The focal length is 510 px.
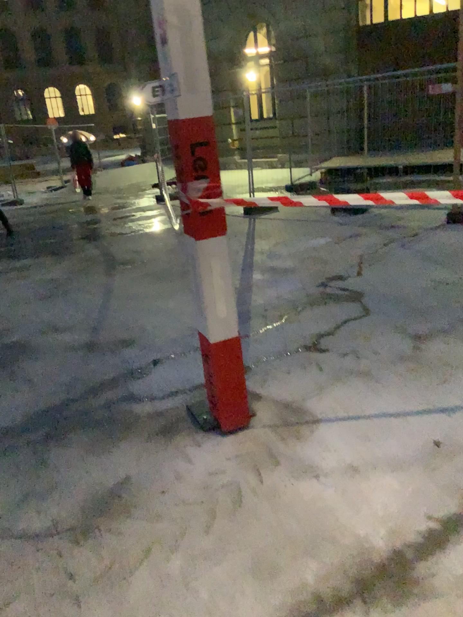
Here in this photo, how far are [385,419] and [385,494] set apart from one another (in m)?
0.57

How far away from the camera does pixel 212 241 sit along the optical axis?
2.24 meters

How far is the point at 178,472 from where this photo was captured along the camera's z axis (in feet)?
7.72

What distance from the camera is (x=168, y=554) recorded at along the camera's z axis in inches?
74.7

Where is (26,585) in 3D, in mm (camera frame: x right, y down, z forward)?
(-722, 1006, 1816)

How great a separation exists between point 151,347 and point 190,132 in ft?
6.40

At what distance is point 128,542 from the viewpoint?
6.45 feet

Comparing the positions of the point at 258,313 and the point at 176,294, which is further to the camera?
the point at 176,294

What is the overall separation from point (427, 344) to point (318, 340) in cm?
73

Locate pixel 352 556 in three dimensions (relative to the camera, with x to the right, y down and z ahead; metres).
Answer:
(0.43, 0.91, 1.83)

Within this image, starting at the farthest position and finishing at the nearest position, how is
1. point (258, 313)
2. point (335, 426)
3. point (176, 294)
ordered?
1. point (176, 294)
2. point (258, 313)
3. point (335, 426)

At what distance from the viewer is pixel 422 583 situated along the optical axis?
67.4 inches

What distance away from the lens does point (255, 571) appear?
1798 mm

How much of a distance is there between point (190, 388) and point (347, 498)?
4.19ft

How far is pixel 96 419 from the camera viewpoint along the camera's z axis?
2848mm

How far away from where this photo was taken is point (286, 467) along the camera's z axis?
2322mm

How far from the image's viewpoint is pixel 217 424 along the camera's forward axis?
8.66 ft

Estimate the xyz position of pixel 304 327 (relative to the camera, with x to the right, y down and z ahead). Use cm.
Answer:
(56, 20, 390)

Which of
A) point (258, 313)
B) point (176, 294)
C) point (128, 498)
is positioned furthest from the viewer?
point (176, 294)

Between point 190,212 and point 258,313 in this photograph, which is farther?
point 258,313

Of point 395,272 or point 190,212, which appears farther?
point 395,272

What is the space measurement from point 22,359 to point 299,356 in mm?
1991

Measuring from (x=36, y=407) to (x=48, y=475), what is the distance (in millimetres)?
712
